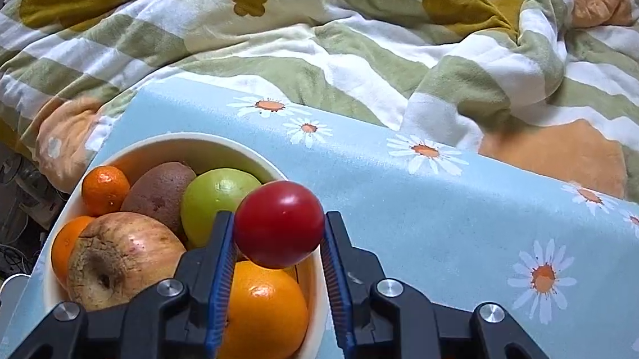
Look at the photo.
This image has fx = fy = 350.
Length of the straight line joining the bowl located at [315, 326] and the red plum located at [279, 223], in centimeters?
8.5 centimeters.
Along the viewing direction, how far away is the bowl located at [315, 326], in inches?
5.9 inches.
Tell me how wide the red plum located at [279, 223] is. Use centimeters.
2.9 centimeters.
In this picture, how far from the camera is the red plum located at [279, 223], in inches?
4.0 inches.
